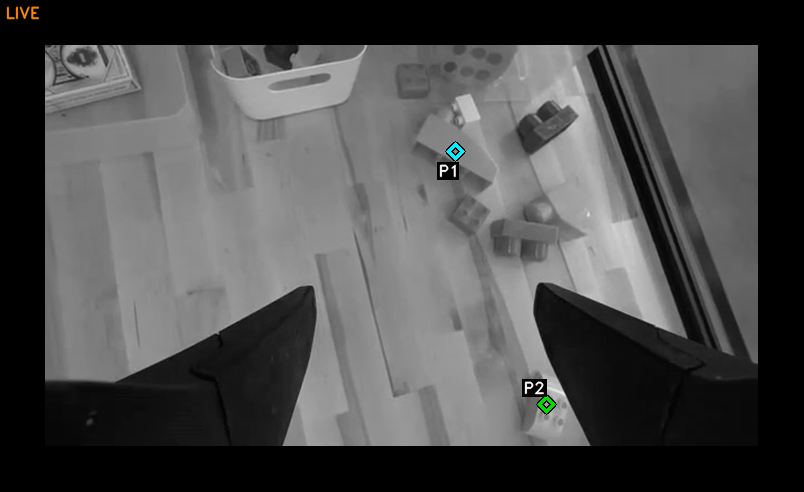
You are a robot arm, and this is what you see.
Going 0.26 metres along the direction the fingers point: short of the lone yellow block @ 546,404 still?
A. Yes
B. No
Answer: B. No
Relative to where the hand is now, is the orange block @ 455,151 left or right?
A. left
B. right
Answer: B. right
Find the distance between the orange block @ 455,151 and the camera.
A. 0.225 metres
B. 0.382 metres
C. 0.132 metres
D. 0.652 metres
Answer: B. 0.382 metres
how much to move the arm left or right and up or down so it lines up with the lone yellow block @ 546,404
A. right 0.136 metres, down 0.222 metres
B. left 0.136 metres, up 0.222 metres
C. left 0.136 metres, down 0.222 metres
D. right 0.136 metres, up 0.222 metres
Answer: A. right 0.136 metres, down 0.222 metres
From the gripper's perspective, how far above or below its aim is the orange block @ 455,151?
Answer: Up 0.011 metres.
